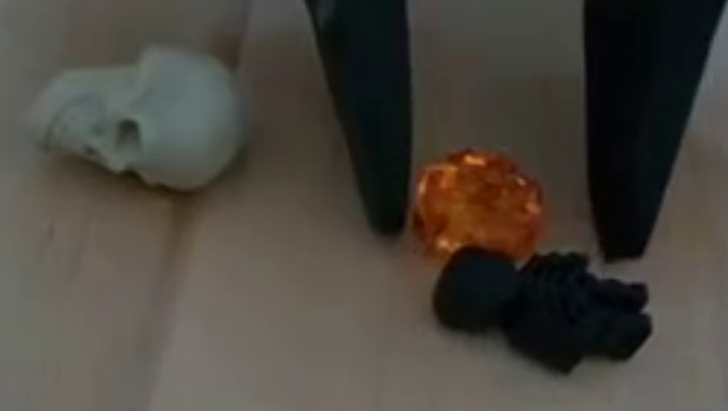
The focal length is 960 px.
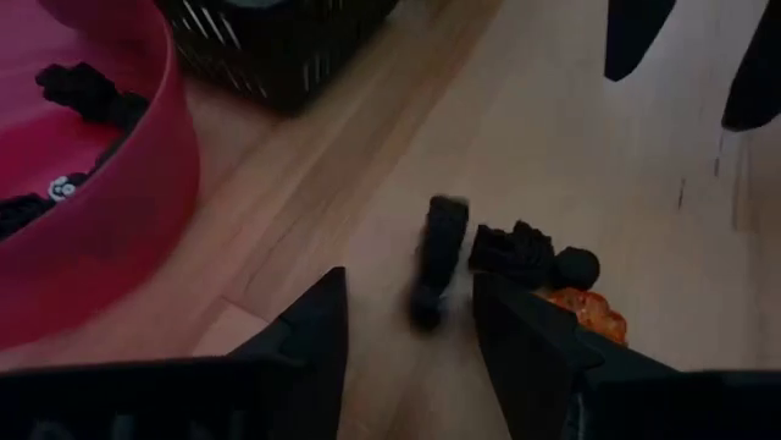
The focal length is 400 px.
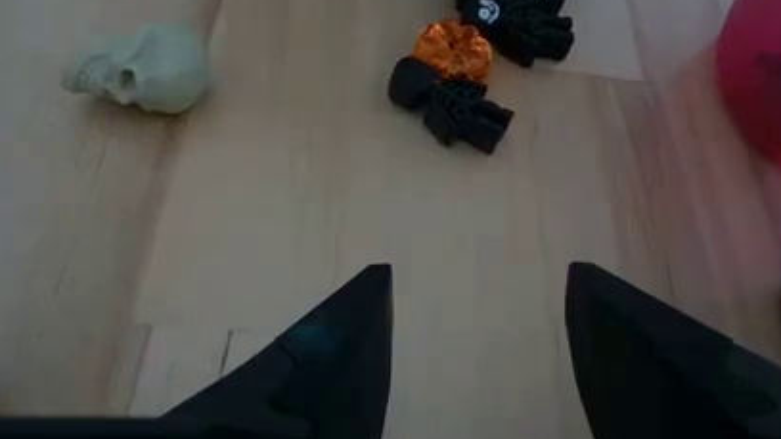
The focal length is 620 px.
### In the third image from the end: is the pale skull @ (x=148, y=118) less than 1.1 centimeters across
No.

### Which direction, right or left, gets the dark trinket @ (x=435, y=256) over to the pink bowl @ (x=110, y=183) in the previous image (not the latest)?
Left.

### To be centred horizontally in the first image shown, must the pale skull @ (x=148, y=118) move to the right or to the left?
Right.

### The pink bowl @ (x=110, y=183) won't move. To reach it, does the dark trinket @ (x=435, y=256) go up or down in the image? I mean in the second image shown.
Up.

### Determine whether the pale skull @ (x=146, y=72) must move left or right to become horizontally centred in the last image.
Right.

